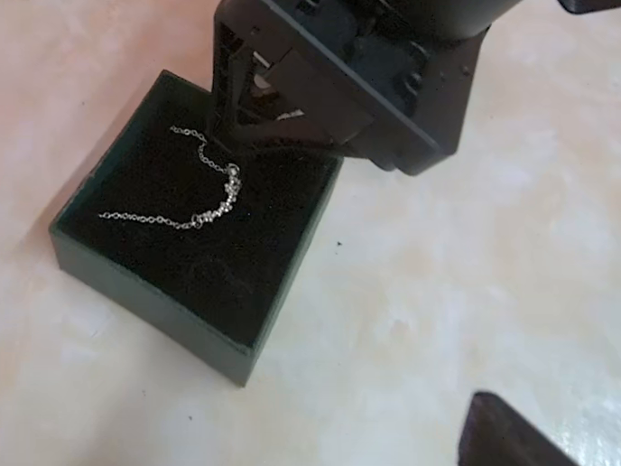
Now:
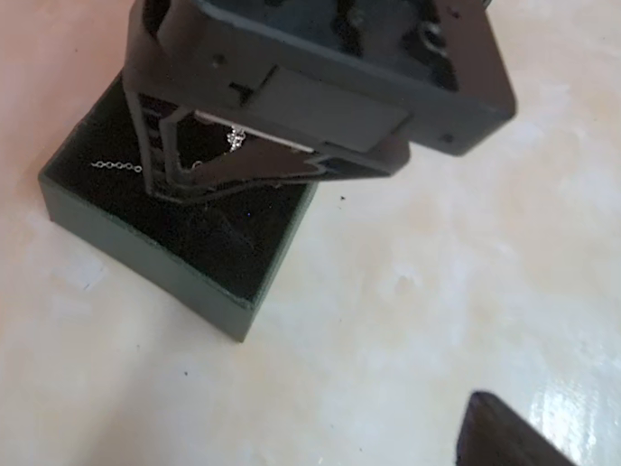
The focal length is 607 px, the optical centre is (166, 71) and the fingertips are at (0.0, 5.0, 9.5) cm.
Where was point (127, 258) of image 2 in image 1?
[133, 306]
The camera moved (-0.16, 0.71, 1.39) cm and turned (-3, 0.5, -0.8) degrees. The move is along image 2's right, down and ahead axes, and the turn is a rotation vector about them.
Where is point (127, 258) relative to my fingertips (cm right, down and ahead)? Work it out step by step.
In image 1: (133, 306)
Lens distortion: small, but non-square pixels can throw off triangulation
Depth ≈ 20.8 cm
Right of the camera ≈ -1.3 cm
Down from the camera ≈ 6.0 cm
From the fingertips = (right, down, depth) − fingertips = (-1.3, 6.0, 20.8) − (0.0, 5.0, 9.5) = (-1.3, 1.0, 11.3) cm
Is that point where the fingertips would close? no
